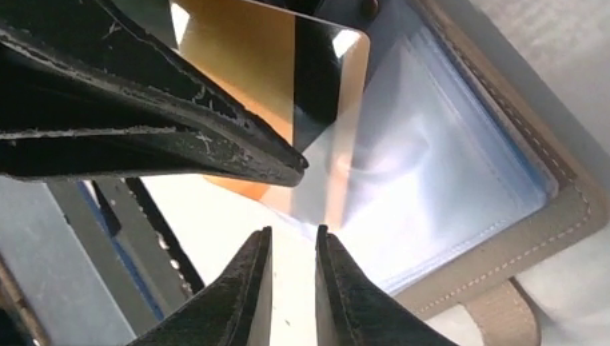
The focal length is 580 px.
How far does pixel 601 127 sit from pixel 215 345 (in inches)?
3.88

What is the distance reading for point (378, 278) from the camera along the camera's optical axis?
0.605ft

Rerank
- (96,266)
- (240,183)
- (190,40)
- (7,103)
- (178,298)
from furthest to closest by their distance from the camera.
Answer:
(96,266) → (178,298) → (240,183) → (190,40) → (7,103)

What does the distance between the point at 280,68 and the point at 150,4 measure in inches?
1.50

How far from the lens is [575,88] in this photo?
0.128 metres

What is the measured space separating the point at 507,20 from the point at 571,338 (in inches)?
3.40

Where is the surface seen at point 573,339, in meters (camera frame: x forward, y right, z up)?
(0.154, 0.072, -0.045)

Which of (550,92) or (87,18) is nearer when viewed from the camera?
(87,18)

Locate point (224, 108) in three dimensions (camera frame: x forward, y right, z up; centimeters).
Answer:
(13.2, -1.8, 1.5)

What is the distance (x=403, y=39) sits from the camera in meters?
0.145

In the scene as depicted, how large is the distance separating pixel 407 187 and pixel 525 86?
4.3cm

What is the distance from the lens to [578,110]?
0.130 meters

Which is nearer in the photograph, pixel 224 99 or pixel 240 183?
pixel 224 99

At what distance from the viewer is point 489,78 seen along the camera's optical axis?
138 millimetres

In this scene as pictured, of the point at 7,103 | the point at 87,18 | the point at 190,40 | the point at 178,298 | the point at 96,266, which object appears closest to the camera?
the point at 87,18

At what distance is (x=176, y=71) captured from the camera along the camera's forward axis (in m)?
0.121

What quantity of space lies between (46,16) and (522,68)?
0.102m

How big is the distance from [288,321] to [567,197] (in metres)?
0.151

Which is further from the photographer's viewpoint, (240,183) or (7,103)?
(240,183)

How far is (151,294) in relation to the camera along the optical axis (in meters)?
0.358

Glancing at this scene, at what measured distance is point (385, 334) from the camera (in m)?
0.082

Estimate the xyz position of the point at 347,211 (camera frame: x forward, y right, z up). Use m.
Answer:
(0.181, 0.013, -0.012)

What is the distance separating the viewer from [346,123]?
0.525 ft
